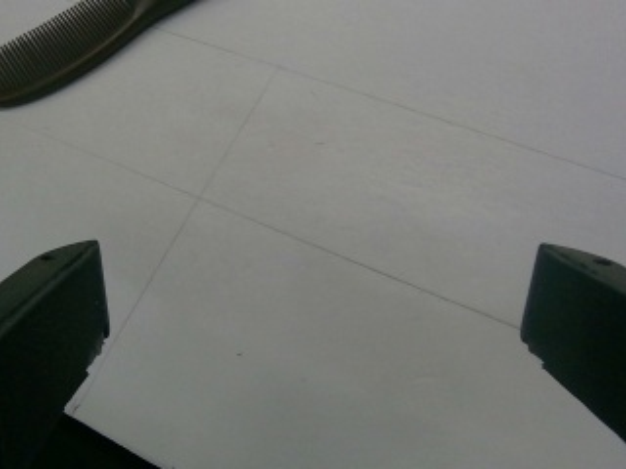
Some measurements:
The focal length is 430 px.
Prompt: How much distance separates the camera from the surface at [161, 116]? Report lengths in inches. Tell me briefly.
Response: It's about 8.8 inches away.

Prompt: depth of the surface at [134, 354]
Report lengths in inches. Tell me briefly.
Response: Close to 6.9 inches.

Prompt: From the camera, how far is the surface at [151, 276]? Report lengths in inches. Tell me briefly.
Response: The camera is 7.4 inches from the surface at [151, 276].

